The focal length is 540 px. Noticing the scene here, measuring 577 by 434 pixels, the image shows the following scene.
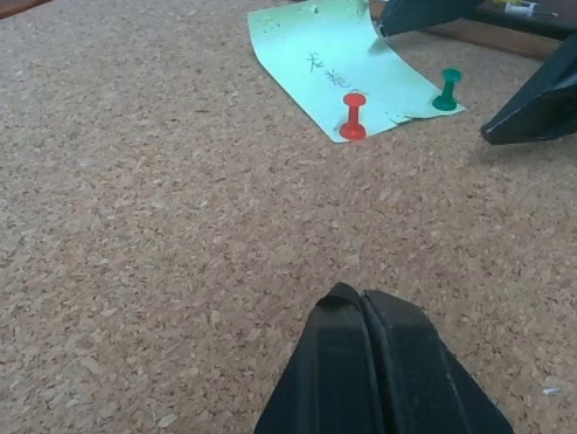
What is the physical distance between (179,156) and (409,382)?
108mm

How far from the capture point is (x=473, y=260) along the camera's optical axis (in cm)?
12.5

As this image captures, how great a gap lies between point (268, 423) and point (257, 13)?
0.18 metres

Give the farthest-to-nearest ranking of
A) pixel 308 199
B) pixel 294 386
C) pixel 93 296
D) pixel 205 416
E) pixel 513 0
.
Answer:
1. pixel 513 0
2. pixel 308 199
3. pixel 93 296
4. pixel 205 416
5. pixel 294 386

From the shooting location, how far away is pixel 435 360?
0.07 metres

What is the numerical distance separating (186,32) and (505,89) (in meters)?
0.13

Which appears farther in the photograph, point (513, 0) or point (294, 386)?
point (513, 0)

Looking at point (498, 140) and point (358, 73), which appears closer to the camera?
point (498, 140)

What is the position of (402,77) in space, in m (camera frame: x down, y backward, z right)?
(-0.050, -0.196, 0.041)

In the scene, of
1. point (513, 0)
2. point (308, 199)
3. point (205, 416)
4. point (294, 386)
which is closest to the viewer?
point (294, 386)

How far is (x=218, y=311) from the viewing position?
11.4cm

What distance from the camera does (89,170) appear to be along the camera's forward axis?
0.503 ft

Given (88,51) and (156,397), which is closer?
(156,397)

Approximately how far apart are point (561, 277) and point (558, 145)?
59 millimetres

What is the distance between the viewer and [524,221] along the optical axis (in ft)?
0.45

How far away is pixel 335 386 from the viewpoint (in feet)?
0.23

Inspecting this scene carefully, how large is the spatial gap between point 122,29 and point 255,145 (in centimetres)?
10.4

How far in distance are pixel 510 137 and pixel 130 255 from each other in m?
0.10

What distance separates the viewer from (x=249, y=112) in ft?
0.58

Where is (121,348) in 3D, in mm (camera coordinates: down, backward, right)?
(26, -107, -33)

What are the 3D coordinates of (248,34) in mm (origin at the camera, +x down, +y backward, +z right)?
(-74, -226, -16)

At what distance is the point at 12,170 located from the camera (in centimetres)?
15.4

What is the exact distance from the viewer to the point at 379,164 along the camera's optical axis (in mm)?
155
